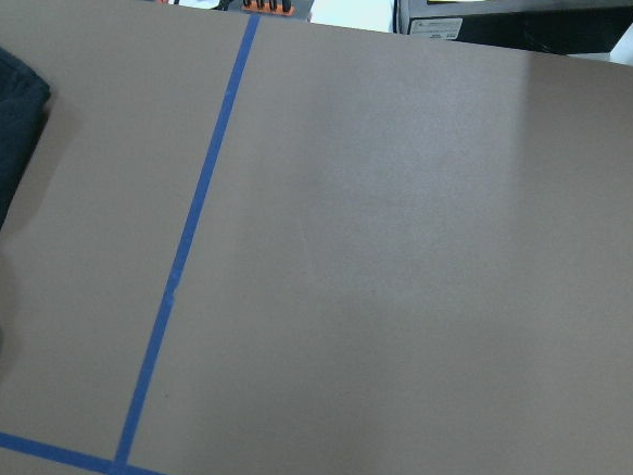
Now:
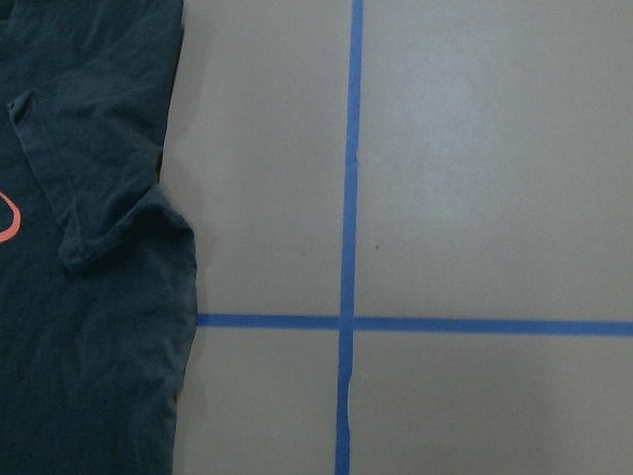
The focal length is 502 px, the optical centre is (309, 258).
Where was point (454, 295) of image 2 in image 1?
[225, 461]
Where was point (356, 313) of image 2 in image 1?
[129, 461]
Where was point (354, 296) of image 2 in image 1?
[132, 442]
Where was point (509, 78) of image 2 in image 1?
[339, 242]
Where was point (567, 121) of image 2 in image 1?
[380, 300]
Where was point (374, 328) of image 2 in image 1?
out of view
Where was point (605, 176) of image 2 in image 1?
[399, 367]
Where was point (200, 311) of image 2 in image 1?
out of view
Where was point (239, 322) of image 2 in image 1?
[18, 446]
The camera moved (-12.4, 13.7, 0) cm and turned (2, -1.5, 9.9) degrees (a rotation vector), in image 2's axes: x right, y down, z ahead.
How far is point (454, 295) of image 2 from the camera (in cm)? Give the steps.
In image 1: (225, 461)
Lens distortion: small
With the camera's turn undone = (225, 461) rotated by (-2, 1.5, -9.9) degrees = (275, 491)
Shift in y = 491 - 295 = 196 px
Pixels from centre = 491 - 258 = 233 px
Depth = (focal length * move down - pixels from centre * move ahead) / shift = (502 * 13.7 - 233 * 0) / 196 = (6877.4 - 0) / 196 = 6877.4 / 196 = 35.1 cm
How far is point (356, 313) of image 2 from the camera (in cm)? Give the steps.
In image 1: (129, 461)
Lens distortion: small
With the camera's turn undone = (129, 461) rotated by (-2, 1.5, -9.9) degrees = (180, 507)
Shift in y = 507 - 313 = 194 px
Pixels from centre = 507 - 258 = 249 px
Depth = (focal length * move down - pixels from centre * move ahead) / shift = (502 * 13.7 - 249 * 0) / 194 = (6877.4 - 0) / 194 = 6877.4 / 194 = 35.5 cm
